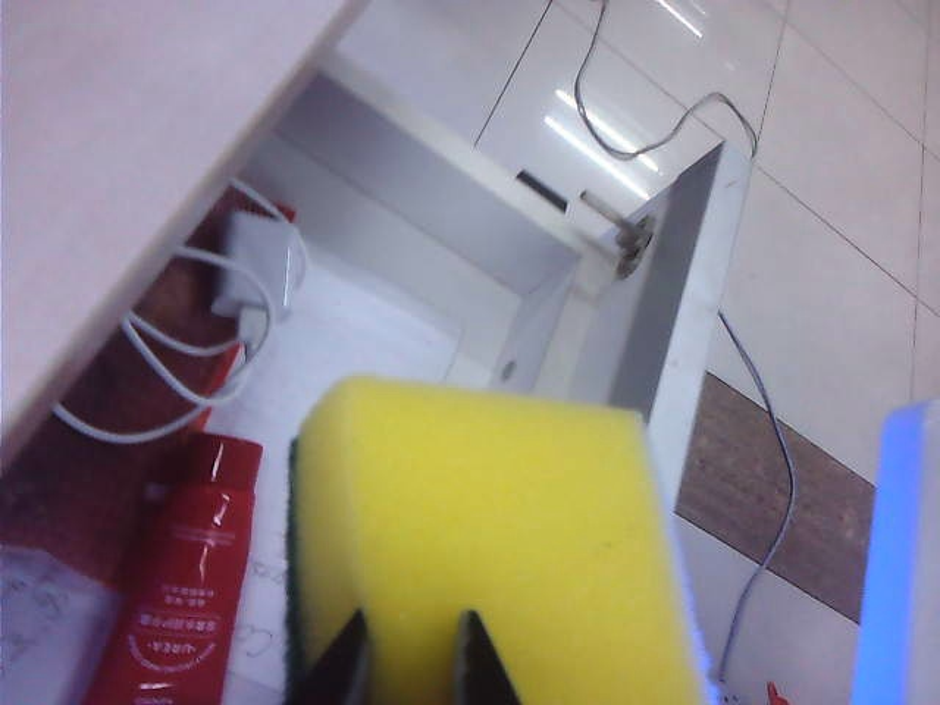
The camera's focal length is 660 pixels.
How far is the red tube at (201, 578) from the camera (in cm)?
26.2
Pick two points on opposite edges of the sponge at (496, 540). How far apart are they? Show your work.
Real size ≈ 7.1 cm
Edges: (287, 540), (670, 540)
Size in pixels = 670 − 287 = 383 px
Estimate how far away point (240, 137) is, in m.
0.188
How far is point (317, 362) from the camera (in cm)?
34.9
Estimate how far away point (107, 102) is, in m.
0.173
